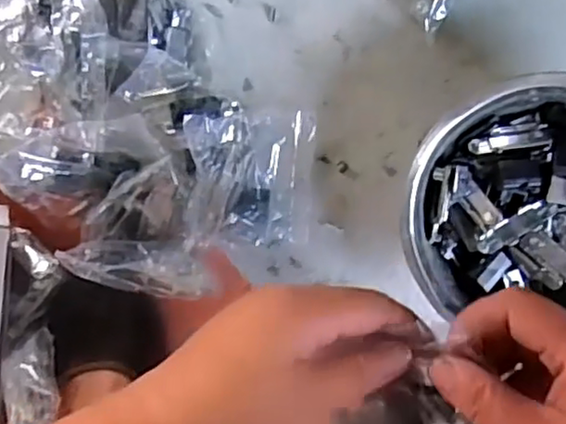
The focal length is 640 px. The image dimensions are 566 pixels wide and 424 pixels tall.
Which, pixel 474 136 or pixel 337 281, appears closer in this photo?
pixel 474 136

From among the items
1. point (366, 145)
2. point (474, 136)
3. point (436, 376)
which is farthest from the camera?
point (366, 145)

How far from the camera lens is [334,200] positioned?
1.547 feet

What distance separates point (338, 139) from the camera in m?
0.463

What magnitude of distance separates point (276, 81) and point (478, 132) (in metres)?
0.150

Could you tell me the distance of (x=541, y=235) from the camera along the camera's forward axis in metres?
0.418

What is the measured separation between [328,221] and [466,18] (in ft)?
0.581

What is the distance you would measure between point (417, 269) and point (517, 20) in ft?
0.622

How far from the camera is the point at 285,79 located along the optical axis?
463 mm

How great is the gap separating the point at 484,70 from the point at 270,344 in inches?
10.62

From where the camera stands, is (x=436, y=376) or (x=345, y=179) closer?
(x=436, y=376)

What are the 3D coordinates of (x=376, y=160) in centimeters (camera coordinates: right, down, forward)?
(6.9, -3.8, 46.2)

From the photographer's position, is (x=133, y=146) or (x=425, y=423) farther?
(x=133, y=146)

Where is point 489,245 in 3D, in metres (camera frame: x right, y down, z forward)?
(0.139, 0.023, 0.420)

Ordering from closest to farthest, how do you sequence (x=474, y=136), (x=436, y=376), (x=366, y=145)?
(x=436, y=376) → (x=474, y=136) → (x=366, y=145)

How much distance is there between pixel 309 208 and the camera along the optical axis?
18.67 inches

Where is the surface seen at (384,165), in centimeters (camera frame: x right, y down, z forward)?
(7.5, -3.4, 46.3)

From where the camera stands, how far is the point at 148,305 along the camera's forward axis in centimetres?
47.6

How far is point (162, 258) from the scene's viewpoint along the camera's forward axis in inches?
17.49

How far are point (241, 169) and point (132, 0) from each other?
14.1 centimetres

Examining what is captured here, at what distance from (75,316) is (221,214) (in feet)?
0.403

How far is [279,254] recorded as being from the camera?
0.484 m

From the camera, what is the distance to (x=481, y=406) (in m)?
0.272
